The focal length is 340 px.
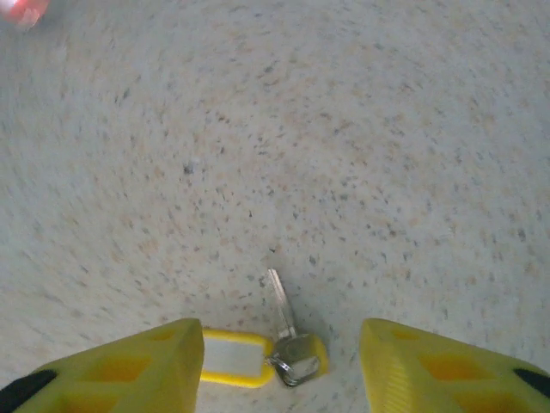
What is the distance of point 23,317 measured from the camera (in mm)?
172

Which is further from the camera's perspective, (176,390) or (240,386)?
(240,386)

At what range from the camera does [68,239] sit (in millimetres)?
179

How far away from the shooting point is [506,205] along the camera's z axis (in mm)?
159

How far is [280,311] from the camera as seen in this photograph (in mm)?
159

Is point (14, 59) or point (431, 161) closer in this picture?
point (431, 161)

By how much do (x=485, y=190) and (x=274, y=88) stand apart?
0.121m

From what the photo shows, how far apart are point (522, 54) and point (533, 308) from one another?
0.130 metres

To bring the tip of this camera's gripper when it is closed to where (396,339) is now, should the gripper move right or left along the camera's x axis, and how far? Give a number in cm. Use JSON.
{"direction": "right", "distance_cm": 2.6}

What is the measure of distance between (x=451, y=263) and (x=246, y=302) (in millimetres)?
98

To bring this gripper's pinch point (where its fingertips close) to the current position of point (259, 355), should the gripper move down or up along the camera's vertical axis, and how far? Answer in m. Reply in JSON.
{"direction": "down", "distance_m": 0.033}

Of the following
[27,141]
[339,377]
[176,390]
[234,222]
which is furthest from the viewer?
[27,141]

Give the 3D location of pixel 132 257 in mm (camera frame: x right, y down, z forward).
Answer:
(-74, 25, 173)

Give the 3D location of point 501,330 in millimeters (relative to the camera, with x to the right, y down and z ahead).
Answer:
(99, 53, 147)

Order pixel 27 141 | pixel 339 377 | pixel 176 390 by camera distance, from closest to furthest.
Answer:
1. pixel 176 390
2. pixel 339 377
3. pixel 27 141

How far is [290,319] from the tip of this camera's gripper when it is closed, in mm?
67

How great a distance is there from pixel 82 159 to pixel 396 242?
176 mm

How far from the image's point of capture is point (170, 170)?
182 mm

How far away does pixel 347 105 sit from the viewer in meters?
0.180

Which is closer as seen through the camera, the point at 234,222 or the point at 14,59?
the point at 234,222

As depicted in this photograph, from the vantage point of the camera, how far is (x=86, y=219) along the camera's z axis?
181 millimetres

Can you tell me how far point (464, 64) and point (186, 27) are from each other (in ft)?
0.530

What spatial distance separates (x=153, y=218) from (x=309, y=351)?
0.102 metres

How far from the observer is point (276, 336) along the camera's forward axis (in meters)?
0.156

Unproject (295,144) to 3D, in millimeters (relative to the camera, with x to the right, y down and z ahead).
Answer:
(10, -35, 178)

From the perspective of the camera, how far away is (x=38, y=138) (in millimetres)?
196

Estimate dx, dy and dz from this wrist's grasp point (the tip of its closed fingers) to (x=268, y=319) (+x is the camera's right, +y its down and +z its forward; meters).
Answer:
(-0.005, 0.017, 0.066)
